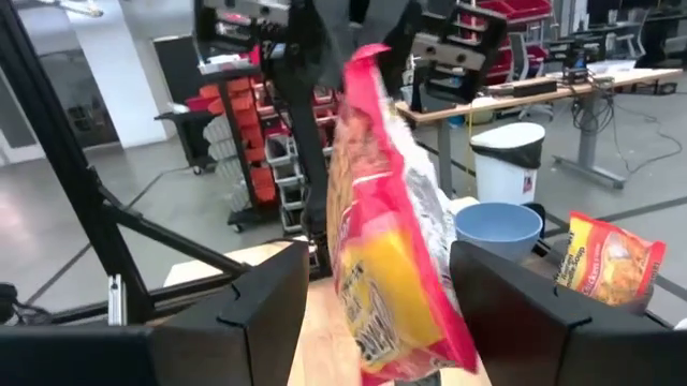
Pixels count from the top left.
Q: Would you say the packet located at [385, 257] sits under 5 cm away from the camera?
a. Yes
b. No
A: b
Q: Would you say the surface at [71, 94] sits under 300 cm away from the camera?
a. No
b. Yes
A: a
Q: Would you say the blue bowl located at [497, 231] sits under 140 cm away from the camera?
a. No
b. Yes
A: b
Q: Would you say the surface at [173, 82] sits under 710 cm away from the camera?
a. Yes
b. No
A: a
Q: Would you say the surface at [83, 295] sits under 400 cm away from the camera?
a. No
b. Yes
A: b
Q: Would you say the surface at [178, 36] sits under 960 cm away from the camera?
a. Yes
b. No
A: a
